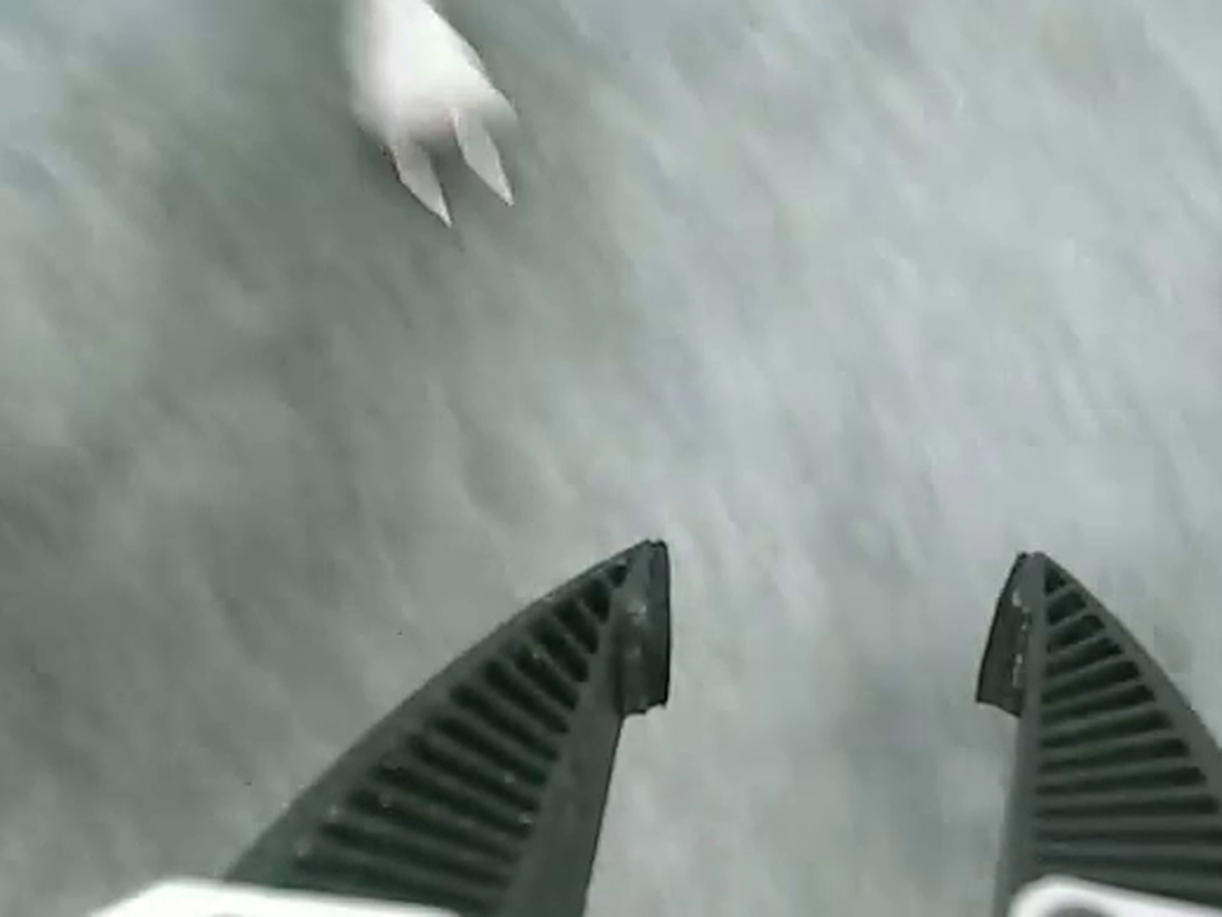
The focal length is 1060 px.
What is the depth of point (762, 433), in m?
0.217
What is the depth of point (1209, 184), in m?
0.245
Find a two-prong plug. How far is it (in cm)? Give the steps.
Pixel: (414, 69)
Edge pixels: (350, 86), (451, 26)
Span in pixels = sqrt((451 - 350)^2 + (86 - 26)^2) = 117 px
Physical span ≈ 2.4 cm
Distance from the camera = focal length * physical span / span in pixels = 1060 * 2.4 / 117 = 21.7 cm
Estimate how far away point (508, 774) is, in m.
0.093
